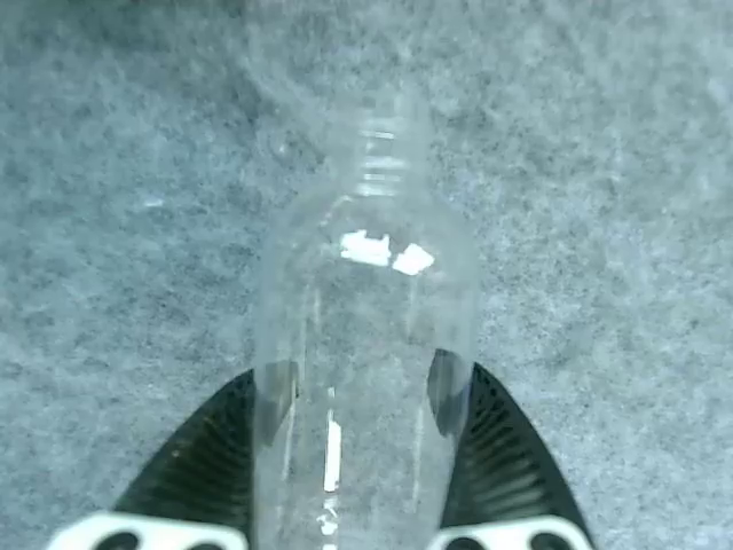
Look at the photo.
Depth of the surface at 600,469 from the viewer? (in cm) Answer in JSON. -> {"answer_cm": 15.4}
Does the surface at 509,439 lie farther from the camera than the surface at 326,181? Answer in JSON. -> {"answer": false}
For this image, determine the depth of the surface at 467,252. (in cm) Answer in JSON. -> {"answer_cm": 13.9}
